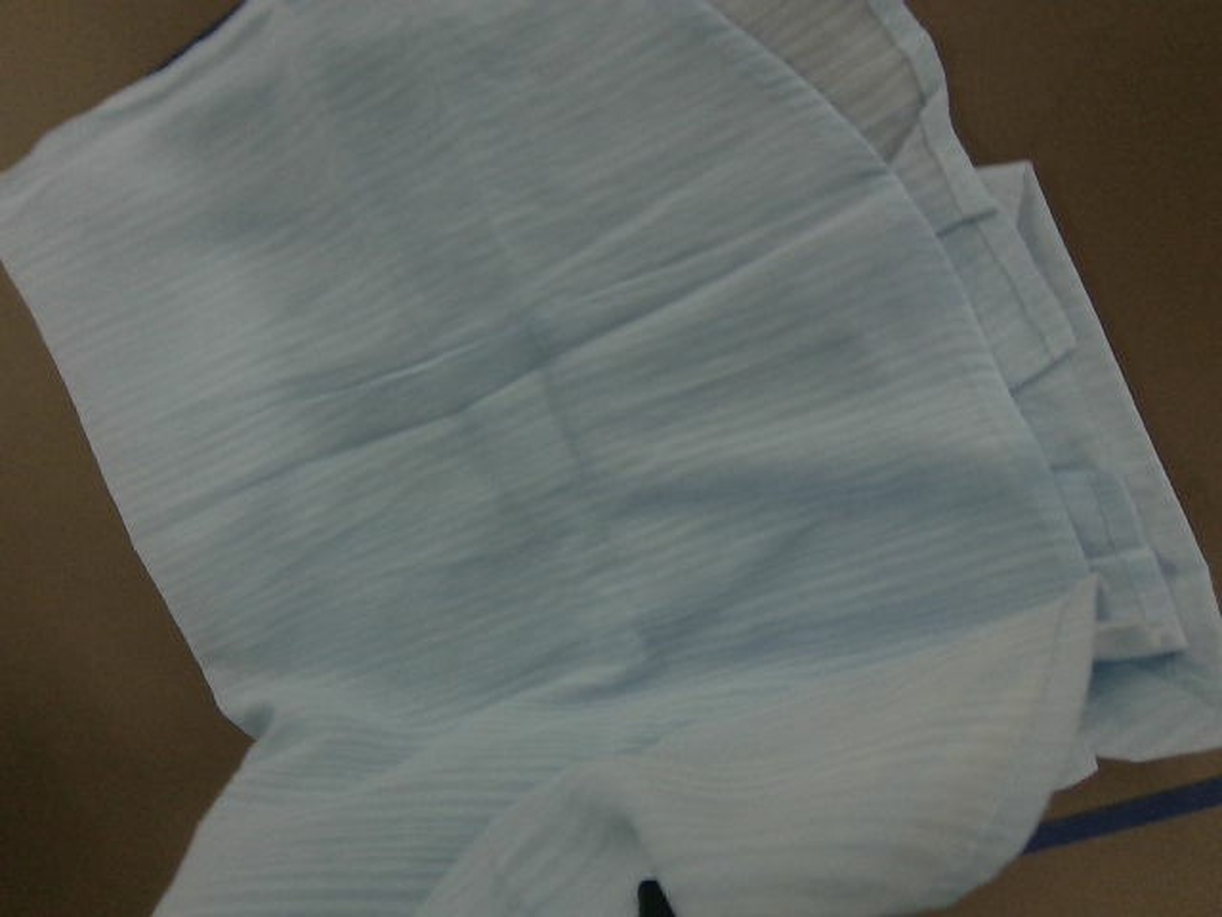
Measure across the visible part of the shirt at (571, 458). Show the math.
Real span ≈ 41.0 cm
Edge pixels: (98, 458), (1158, 458)
Span in pixels = 1158 - 98 = 1060 px
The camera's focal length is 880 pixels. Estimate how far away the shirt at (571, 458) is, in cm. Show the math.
Depth = focal length * real span / span in pixels = 880 * 41.0 / 1060 = 34.0 cm
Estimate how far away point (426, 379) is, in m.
0.337
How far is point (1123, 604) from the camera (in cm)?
29.0
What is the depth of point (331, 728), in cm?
35.4
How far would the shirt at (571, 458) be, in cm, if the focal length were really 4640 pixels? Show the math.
Depth = focal length * real span / span in pixels = 4640 * 41.0 / 1060 = 179.5 cm
